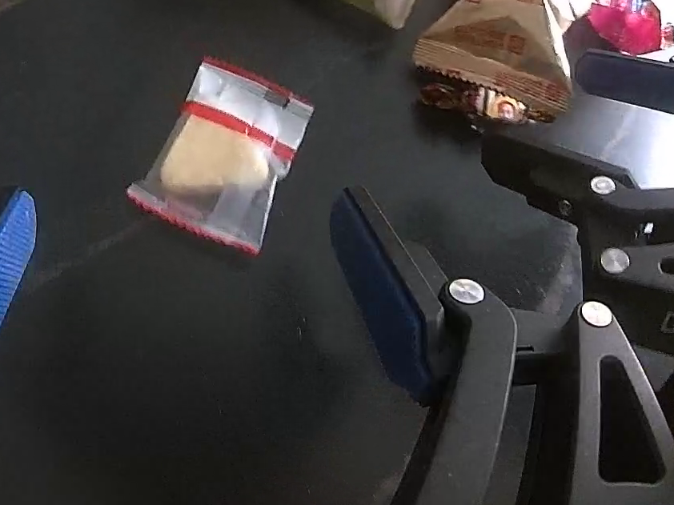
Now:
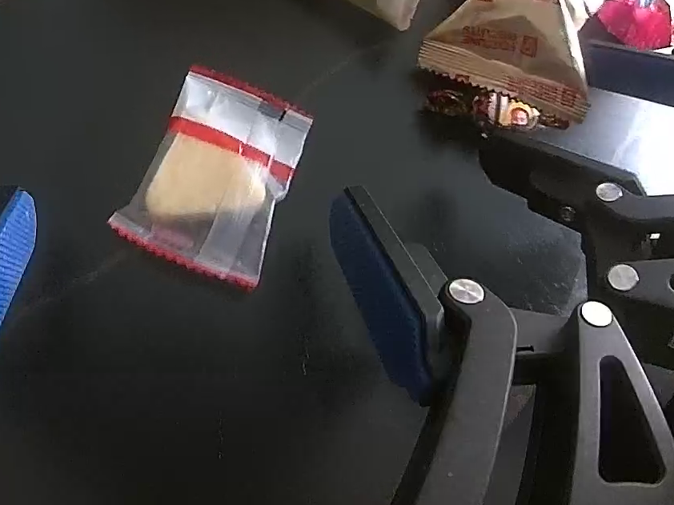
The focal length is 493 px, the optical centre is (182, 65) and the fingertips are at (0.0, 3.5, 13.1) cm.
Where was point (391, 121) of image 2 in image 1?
[389, 115]
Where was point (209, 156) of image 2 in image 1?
[217, 136]
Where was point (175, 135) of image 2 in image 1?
[188, 117]
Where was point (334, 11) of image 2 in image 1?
[336, 12]
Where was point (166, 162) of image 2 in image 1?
[179, 140]
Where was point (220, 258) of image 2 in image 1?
[226, 227]
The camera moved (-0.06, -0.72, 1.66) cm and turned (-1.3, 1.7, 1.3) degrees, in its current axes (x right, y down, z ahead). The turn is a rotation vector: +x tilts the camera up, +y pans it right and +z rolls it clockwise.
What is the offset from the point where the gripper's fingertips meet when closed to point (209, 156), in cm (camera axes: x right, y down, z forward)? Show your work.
Match in image 1: (217, 136)
Lens distortion: small
Corrected for the turn = (217, 136) rotated by (1.3, -1.7, -1.3) degrees = (204, 124)
Parallax in y = 124 - 156 = -32 px
Pixels from centre = 124 - 65 = 59 px
Depth = (focal length · move down - pixels from centre · move ahead) / parallax = (493 · (-0.72) - 59 · 1.66) / (-32) = (-354.96 - 97.94) / (-32) = -452.9 / (-32) = 14.2 cm
Right of the camera = (x - centre x) · depth / focal length = (209 - 182) · 14.2 / 493 = 0.8 cm
Down from the camera = (y - centre y) · depth / focal length = (156 - 65) · 14.2 / 493 = 2.6 cm
From the fingertips = (right, down, depth) - fingertips = (0.8, 2.6, 14.2) - (0.0, 3.5, 13.1) = (0.8, -0.9, 1.1) cm
Is that point where the fingertips would close? maybe
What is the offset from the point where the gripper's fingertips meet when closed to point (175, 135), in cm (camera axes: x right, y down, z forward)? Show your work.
Match in image 1: (188, 117)
Lens distortion: small
Corrected for the turn = (188, 117) rotated by (1.3, -1.7, -1.3) degrees = (174, 106)
Parallax in y = 106 - 135 = -29 px
Pixels from centre = 106 - 65 = 41 px
Depth = (focal length · move down - pixels from centre · move ahead) / parallax = (493 · (-0.72) - 41 · 1.66) / (-29) = (-354.96 - 68.06) / (-29) = -423.02 / (-29) = 14.6 cm
Right of the camera = (x - centre x) · depth / focal length = (175 - 182) · 14.6 / 493 = -0.2 cm
Down from the camera = (y - centre y) · depth / focal length = (135 - 65) · 14.6 / 493 = 2.1 cm
From the fingertips = (right, down, depth) - fingertips = (-0.2, 2.1, 14.6) - (0.0, 3.5, 13.1) = (-0.2, -1.4, 1.5) cm
Is that point where the fingertips would close? no
